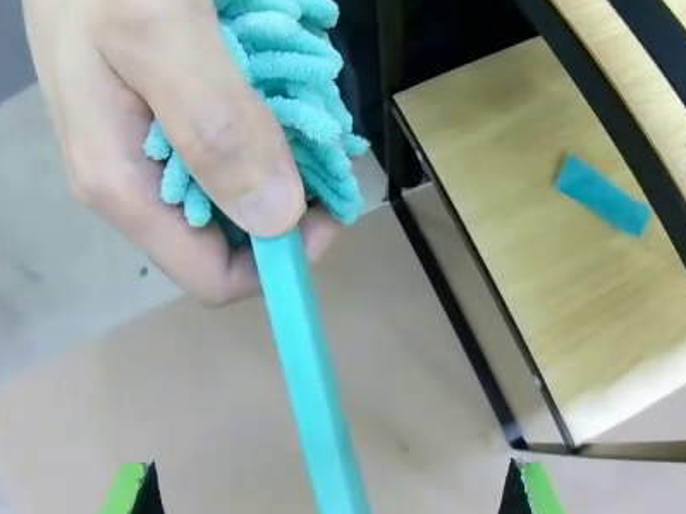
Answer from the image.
1. distance camera pixel 490,322
Answer in millimeters.
Roughly 446mm.
2. Checking: how far is pixel 28,296 from my camera right now in millimeters?
Roughly 1479mm.
3. For this photo, is pixel 153,107 or pixel 73,306 closer to the camera?
Pixel 153,107.
4. If you stretched a string from pixel 183,231 straight to pixel 490,322, how long would it be in millimeters?
Roughly 333mm.
5. how much deeper in the frame is pixel 50,131 than pixel 196,269
Answer in millimeters.
Roughly 1462mm.
